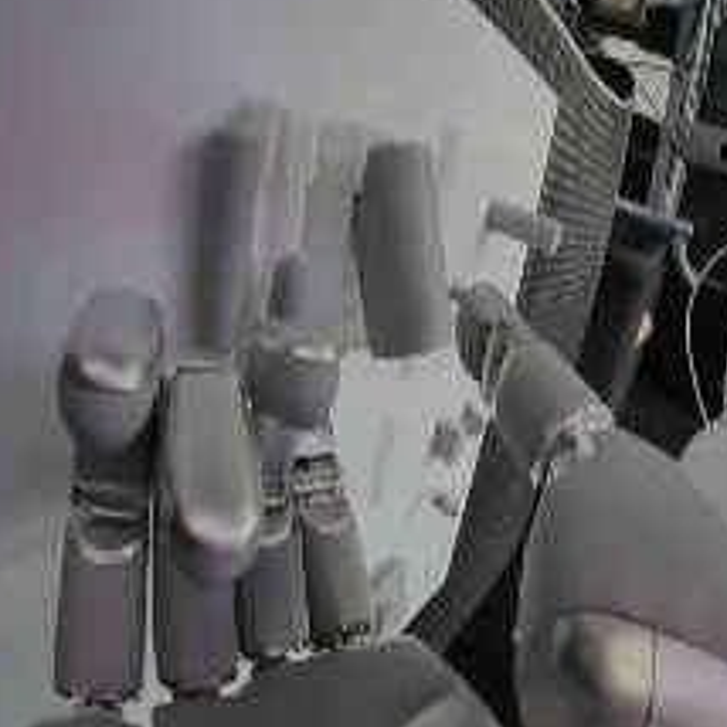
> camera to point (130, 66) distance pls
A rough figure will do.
10cm
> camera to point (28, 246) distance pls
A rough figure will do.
9cm
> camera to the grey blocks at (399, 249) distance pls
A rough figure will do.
15cm
